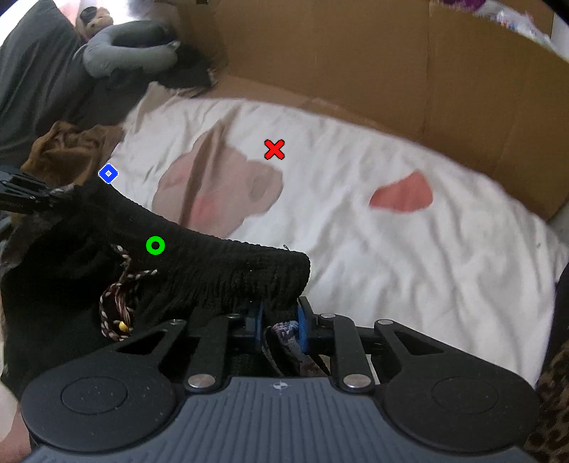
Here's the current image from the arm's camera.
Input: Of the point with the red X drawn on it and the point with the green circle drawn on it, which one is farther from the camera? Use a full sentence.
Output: As for the point with the green circle drawn on it and the point with the red X drawn on it, the farther away is the point with the red X drawn on it.
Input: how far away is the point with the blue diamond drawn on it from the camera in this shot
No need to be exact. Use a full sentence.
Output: In this image, the depth of the point with the blue diamond drawn on it is roughly 369 mm.
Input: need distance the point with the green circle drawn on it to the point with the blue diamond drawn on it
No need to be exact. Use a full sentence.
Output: A string stretched from the point with the green circle drawn on it to the point with the blue diamond drawn on it would measure 305 mm.
